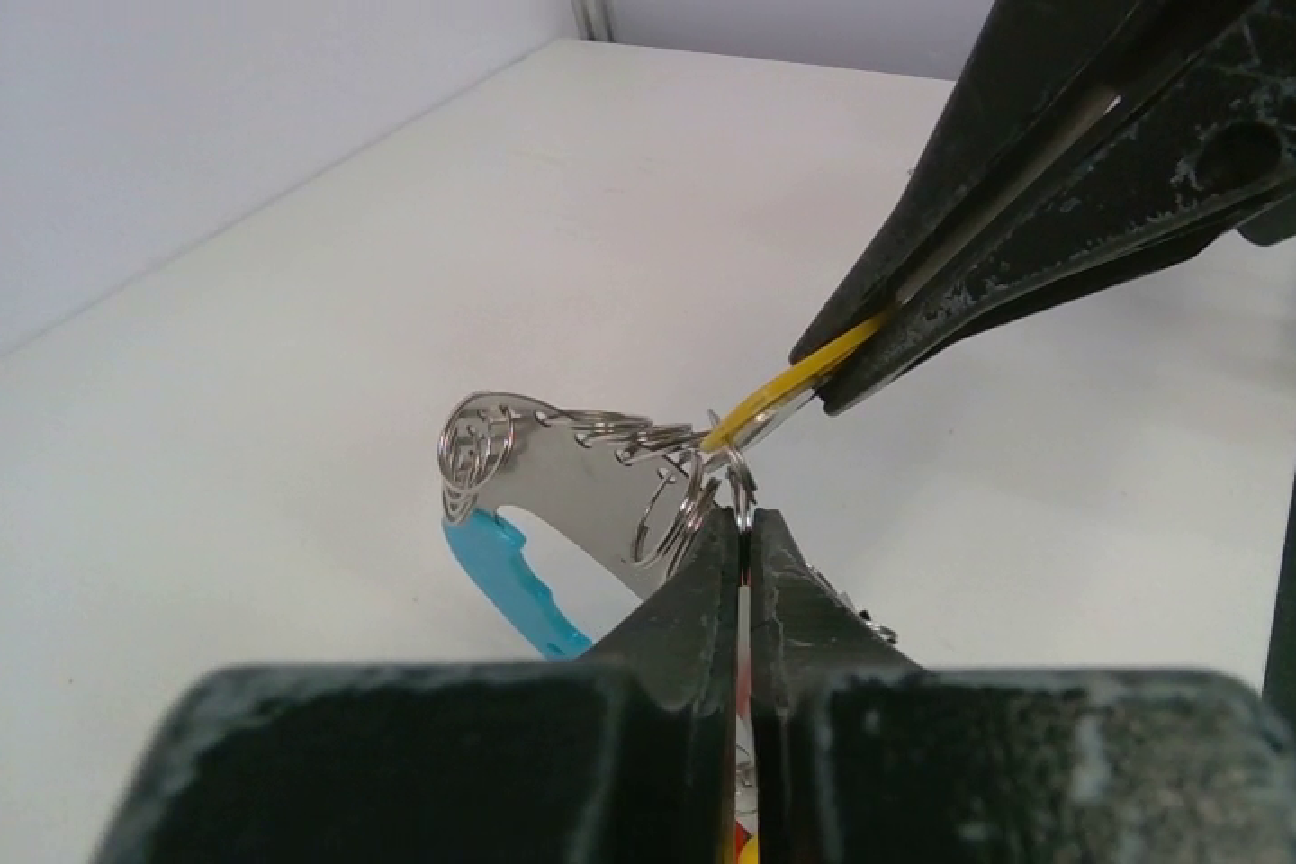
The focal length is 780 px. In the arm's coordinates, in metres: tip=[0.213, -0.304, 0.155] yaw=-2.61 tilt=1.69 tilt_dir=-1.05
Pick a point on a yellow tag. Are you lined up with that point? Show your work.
Yellow tag: pixel (810, 369)
Going straight down, the gripper lands at: (798, 818)
Gap right in the image ≈ 0.014 m
Gap up in the image ≈ 0.008 m
Image right, in the arm's axes = (cos(yaw), sin(yaw)) = (cos(-2.61), sin(-2.61)) = (-0.862, -0.507)
Image up, in the arm's axes = (-sin(yaw), cos(yaw)) = (0.507, -0.862)
Move = gap right · image right + gap up · image up = 0.014 · (-0.862, -0.507) + 0.008 · (0.507, -0.862) = (-0.008, -0.014) m
Target = tip + move = (0.213, -0.304) + (-0.008, -0.014) = (0.205, -0.318) m
Length of the move = √((-0.008)² + (-0.014)²) = 0.016 m
Lined up (within 0.02 m)? 0.016 < 0.02, so yes
